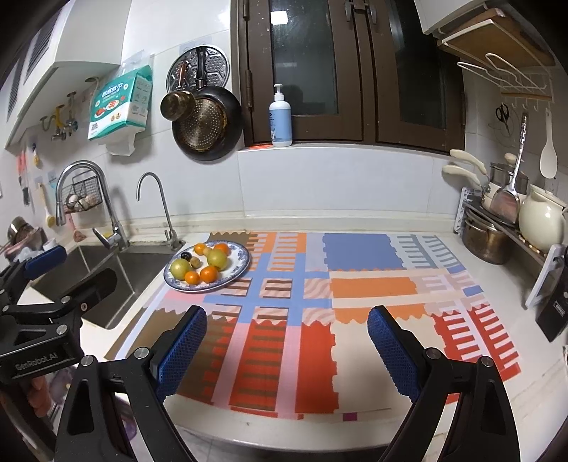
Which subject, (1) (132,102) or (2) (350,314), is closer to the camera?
(2) (350,314)

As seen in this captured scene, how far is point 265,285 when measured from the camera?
0.43m

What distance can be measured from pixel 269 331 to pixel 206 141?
19.42 inches

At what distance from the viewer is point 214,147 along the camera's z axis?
0.53 m

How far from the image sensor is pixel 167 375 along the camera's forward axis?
0.06 metres

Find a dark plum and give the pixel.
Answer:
[185,255]

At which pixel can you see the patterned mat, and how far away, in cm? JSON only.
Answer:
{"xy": [355, 284], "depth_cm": 42.1}

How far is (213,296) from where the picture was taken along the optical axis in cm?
41.0

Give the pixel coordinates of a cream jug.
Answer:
(541, 220)

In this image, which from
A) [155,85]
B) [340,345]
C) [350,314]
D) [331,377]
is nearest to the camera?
[331,377]

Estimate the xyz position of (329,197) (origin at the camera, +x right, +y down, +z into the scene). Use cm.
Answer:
(12.1, -13.4, 61.1)

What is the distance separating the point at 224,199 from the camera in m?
0.64

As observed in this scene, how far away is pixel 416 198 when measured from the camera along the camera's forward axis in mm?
579

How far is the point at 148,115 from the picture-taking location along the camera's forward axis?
50.9 cm

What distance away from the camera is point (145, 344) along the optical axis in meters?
0.29

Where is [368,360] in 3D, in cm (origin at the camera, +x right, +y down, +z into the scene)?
(11.7, 16.7, 26.7)

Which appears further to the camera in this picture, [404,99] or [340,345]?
[404,99]

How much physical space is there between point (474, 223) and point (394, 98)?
43.6 centimetres

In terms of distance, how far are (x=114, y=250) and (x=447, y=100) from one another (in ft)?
4.24

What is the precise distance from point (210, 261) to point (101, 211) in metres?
0.71

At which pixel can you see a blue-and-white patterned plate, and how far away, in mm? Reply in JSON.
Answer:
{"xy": [241, 264], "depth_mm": 485}
